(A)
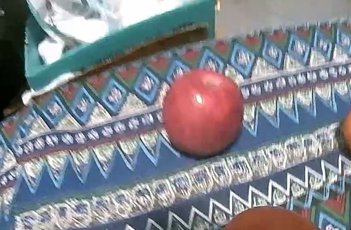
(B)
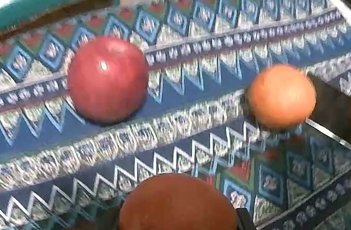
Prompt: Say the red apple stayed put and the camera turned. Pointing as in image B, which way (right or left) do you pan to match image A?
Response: Left

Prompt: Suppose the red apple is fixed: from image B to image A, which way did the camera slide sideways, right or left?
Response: Left

